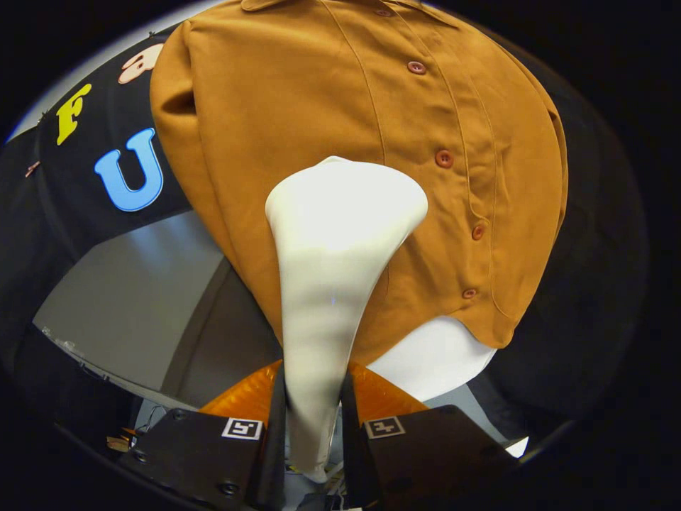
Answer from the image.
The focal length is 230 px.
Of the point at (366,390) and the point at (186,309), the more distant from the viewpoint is the point at (186,309).
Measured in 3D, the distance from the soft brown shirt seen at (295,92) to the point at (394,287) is 213 millimetres.
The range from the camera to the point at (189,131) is 137 millimetres.
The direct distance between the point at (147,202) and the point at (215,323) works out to 810 millimetres.
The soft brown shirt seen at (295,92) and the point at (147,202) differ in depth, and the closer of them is the soft brown shirt seen at (295,92).
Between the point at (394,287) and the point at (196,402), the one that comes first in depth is the point at (196,402).
